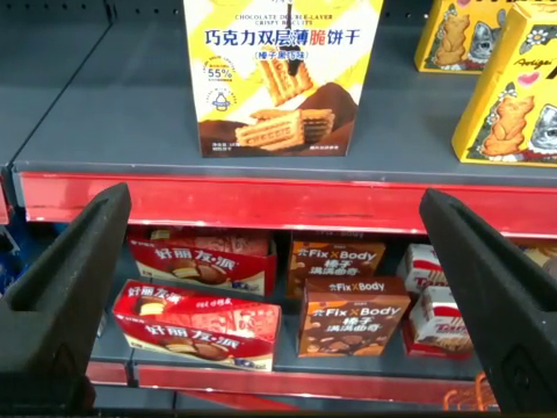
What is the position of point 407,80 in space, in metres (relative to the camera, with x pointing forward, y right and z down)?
(0.406, 0.133, -0.134)

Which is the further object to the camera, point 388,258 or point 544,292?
point 388,258

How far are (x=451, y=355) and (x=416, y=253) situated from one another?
0.586 ft

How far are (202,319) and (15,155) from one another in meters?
0.323

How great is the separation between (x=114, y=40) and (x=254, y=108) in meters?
0.294

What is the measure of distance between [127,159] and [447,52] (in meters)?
0.332

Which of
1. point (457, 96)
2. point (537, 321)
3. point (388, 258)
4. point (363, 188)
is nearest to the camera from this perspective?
point (537, 321)

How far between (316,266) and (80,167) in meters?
0.400

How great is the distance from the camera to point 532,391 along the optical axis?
7.9 centimetres

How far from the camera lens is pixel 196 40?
0.233 meters

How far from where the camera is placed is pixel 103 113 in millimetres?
344

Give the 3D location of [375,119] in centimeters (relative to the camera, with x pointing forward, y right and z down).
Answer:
(35.3, 8.7, -8.2)

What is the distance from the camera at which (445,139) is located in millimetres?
333

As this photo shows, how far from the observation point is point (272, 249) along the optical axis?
0.624m

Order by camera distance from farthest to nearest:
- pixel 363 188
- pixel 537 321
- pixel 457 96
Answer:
pixel 457 96 > pixel 363 188 > pixel 537 321

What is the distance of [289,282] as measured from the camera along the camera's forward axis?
0.637m

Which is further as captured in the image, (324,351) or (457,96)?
(324,351)

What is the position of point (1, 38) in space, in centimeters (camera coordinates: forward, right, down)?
(45.1, -34.8, -21.4)

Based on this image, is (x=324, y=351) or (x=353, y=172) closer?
(x=353, y=172)

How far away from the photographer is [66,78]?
0.386 metres

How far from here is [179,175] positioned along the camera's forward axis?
11.78 inches

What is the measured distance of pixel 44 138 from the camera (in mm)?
314

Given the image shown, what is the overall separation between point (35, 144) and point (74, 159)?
4.6 cm
